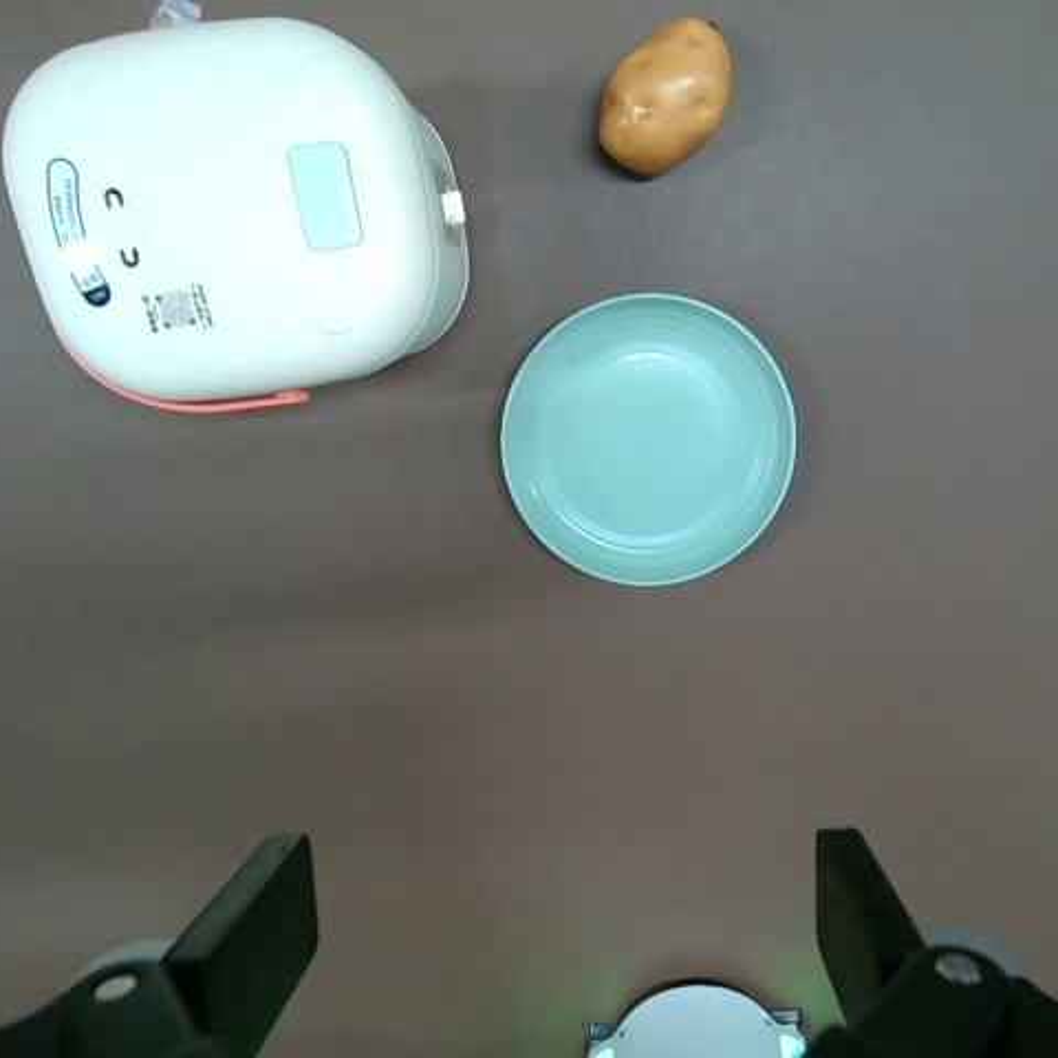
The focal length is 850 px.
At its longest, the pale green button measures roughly 4.4 cm.
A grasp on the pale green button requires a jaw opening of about 2.7 cm.
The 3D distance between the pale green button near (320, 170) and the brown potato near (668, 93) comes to 21.6 cm.
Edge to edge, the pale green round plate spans 19.8 cm.
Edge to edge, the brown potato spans 9.1 cm.
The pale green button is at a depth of 37.3 cm.
